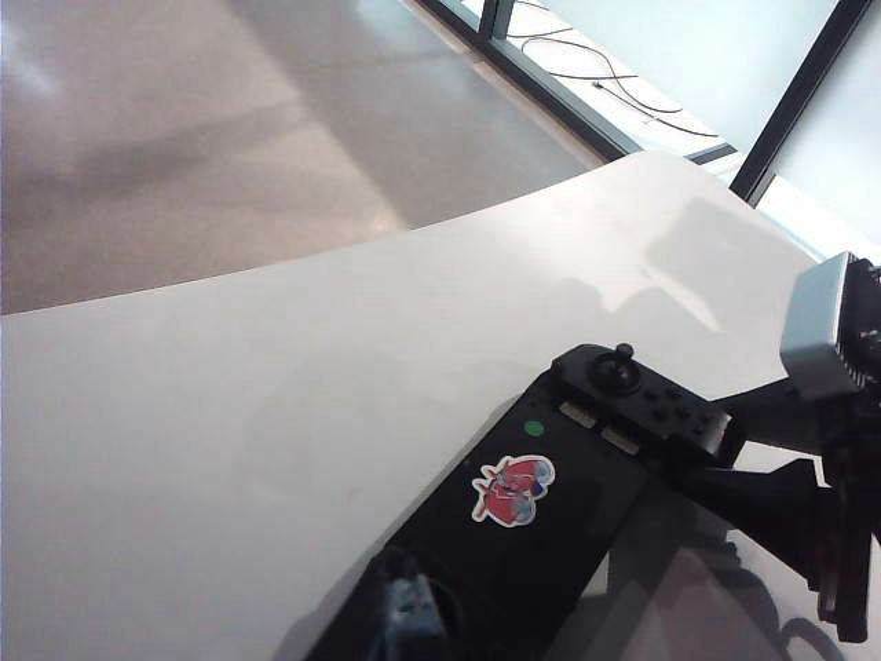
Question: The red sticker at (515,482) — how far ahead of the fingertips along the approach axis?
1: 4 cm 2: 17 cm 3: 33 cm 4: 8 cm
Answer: 2: 17 cm

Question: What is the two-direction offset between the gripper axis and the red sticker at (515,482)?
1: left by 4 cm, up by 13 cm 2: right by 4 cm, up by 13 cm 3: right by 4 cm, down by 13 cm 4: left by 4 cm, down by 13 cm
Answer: 3: right by 4 cm, down by 13 cm

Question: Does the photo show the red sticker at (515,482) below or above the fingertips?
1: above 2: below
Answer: 1: above

